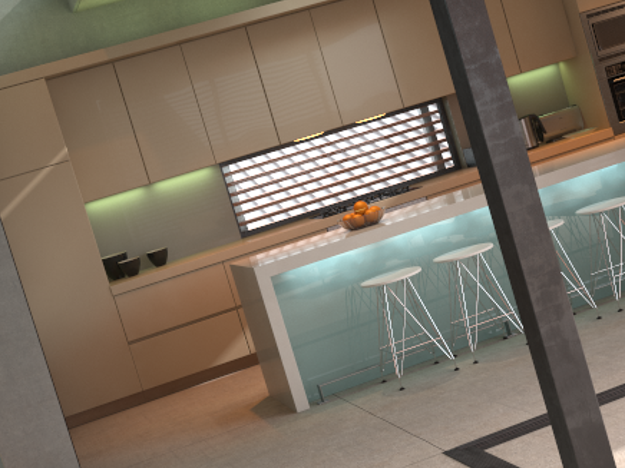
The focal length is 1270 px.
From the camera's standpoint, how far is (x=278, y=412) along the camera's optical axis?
7651mm

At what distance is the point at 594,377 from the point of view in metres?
6.28

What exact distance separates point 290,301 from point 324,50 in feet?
9.45

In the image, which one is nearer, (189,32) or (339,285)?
(339,285)

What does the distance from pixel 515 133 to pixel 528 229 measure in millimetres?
292

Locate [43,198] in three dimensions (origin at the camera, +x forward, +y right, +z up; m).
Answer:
(9.13, -1.93, 0.26)

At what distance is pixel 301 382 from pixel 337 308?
53 cm

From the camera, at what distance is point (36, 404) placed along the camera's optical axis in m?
7.13

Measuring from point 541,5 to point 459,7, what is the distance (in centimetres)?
680

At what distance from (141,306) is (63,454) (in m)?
2.26

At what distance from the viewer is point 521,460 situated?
538 centimetres

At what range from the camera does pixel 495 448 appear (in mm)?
5658

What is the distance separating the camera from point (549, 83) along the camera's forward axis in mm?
10744

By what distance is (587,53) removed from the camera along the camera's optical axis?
10.2 meters

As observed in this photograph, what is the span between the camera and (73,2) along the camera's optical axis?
9417 millimetres

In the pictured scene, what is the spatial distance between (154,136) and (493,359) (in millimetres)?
3471

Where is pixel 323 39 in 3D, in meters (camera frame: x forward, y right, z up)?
(9.85, 0.08, 1.52)

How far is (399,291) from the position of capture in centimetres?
781

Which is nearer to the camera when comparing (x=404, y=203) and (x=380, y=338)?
(x=380, y=338)

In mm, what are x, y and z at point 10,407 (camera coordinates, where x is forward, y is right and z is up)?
(7096, -1677, -965)

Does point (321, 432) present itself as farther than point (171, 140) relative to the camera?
No

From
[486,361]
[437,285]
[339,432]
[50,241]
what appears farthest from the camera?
[50,241]

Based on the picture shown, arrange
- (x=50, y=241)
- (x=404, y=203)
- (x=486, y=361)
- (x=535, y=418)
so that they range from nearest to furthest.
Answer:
(x=535, y=418)
(x=486, y=361)
(x=50, y=241)
(x=404, y=203)
